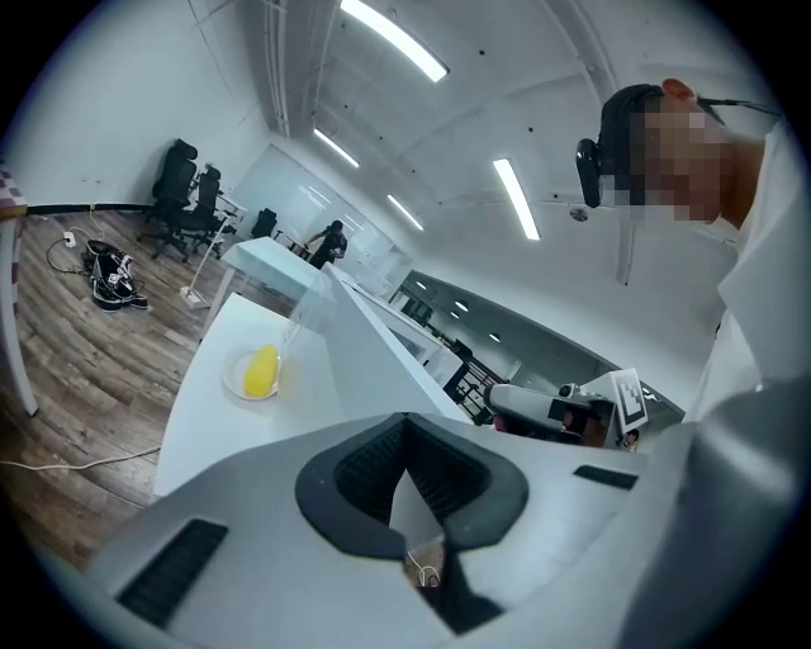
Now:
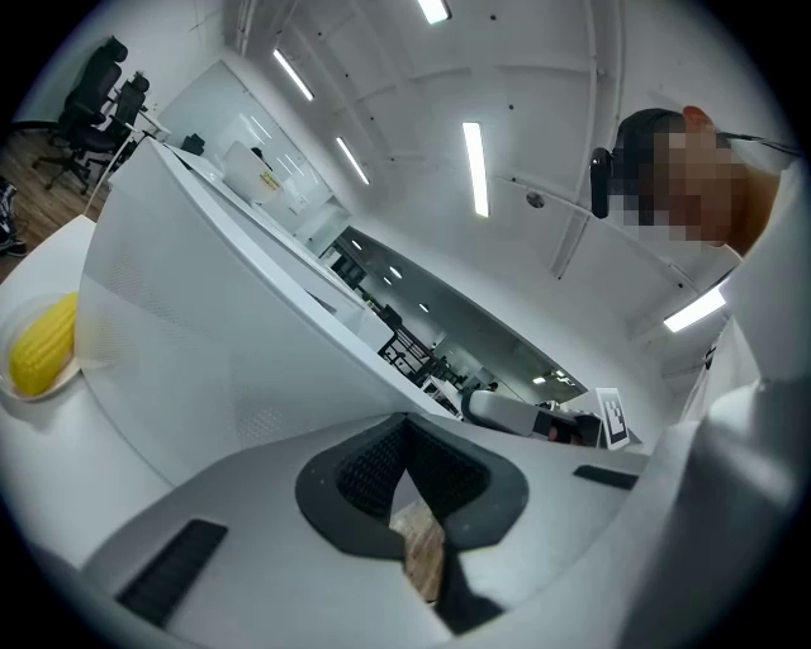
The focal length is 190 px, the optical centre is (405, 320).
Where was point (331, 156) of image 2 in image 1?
[386, 211]
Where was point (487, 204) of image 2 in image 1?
[535, 228]
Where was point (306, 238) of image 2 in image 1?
[376, 287]
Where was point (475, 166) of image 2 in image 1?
[515, 198]
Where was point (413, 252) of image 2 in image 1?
[475, 286]
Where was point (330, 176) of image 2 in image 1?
[388, 229]
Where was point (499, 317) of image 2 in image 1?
[571, 338]
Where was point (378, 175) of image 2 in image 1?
[431, 221]
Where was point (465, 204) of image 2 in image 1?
[515, 232]
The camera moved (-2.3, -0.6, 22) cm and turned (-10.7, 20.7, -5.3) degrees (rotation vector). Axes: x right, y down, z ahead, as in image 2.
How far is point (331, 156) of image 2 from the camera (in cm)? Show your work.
In image 1: (386, 211)
Lens distortion: too large to triangulate
Depth by eye ≈ 390.6 cm
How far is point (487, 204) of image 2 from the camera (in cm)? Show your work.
In image 1: (535, 228)
Lens distortion: too large to triangulate
Depth by eye ≈ 212.7 cm
